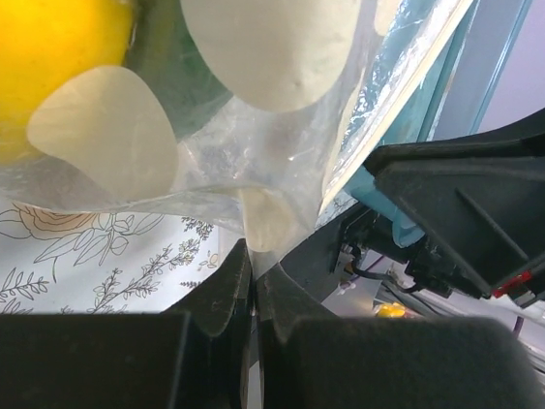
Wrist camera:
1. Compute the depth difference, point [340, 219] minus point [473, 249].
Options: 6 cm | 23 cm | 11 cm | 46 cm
23 cm
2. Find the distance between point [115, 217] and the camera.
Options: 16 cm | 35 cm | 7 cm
16 cm
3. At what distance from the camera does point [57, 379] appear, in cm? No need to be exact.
3 cm
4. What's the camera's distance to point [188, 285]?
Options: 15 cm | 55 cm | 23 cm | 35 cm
23 cm
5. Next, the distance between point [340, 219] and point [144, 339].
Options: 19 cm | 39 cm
39 cm
